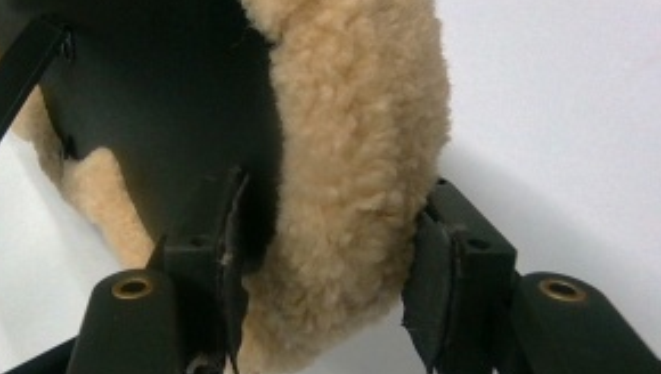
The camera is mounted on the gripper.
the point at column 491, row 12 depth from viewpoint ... 11.0 in.
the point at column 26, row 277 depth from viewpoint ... 8.4 in.
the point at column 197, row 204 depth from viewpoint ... 3.4 in.
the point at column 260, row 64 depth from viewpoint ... 3.6 in.
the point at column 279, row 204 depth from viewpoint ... 3.7 in.
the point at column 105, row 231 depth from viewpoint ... 7.5 in.
